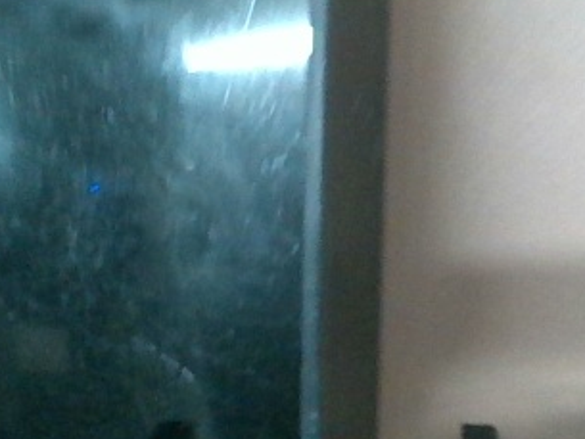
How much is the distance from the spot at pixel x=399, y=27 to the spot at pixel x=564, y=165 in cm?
7.0

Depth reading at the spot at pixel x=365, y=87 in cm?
19.2

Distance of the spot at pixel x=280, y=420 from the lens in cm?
26.5

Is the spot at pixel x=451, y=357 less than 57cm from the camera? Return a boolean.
True

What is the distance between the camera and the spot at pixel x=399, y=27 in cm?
24.2

